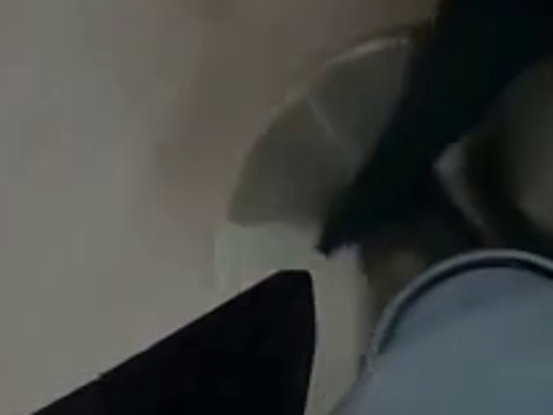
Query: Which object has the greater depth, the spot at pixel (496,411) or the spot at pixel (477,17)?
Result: The spot at pixel (477,17)
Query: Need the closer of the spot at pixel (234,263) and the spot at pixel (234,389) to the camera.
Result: The spot at pixel (234,389)
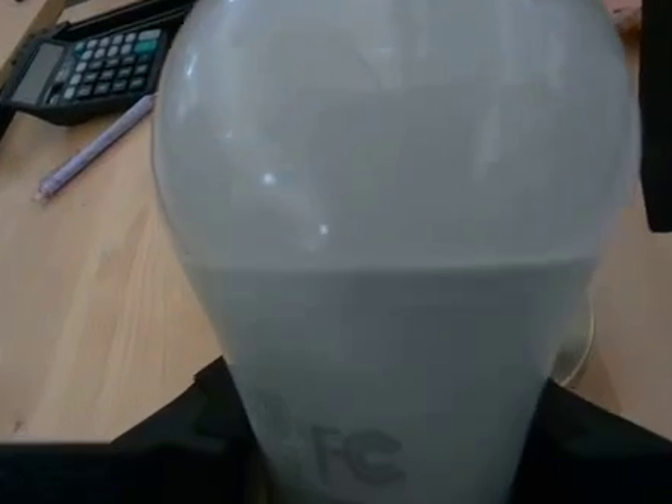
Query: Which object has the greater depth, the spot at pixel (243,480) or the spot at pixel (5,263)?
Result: The spot at pixel (5,263)
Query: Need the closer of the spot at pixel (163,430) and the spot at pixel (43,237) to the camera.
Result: The spot at pixel (163,430)
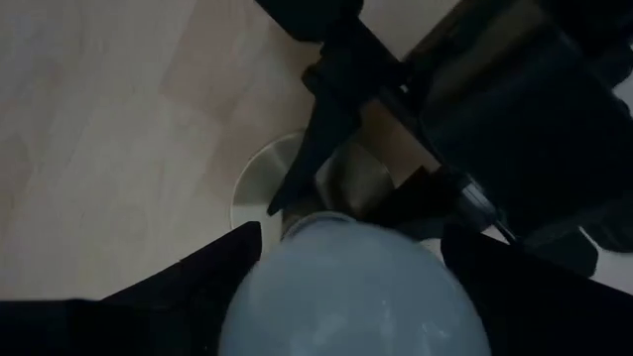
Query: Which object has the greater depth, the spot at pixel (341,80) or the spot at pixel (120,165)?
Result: The spot at pixel (120,165)
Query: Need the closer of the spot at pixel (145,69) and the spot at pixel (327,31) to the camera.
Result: The spot at pixel (327,31)
